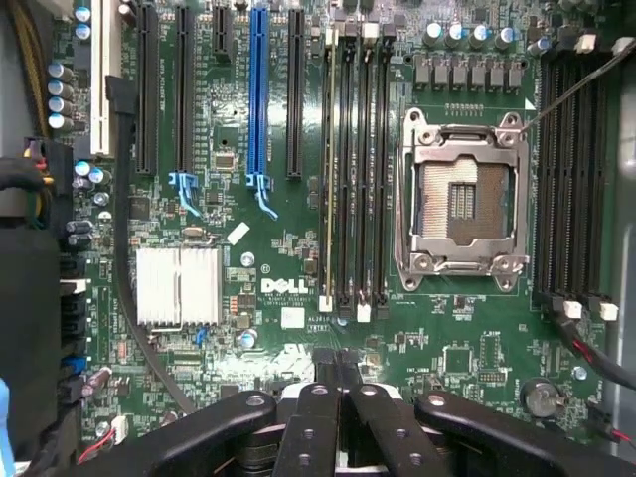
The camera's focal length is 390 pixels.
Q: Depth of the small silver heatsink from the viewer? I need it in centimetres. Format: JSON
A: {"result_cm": 21.6}
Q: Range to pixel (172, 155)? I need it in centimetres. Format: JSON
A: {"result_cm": 22.0}
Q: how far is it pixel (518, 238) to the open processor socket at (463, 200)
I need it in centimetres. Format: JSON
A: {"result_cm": 3.9}
